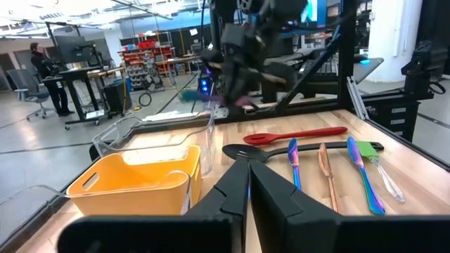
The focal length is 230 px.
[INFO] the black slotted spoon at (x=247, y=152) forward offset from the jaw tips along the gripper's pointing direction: 0.38 meters
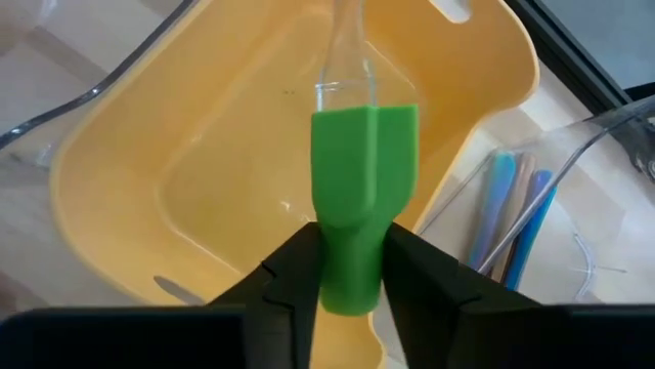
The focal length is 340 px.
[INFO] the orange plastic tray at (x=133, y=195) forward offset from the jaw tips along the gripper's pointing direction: 0.06 meters
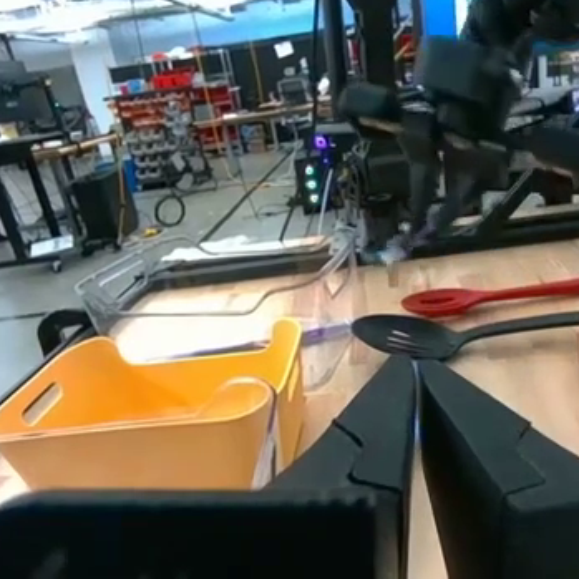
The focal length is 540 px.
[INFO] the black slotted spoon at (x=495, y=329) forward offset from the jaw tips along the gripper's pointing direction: 0.36 meters
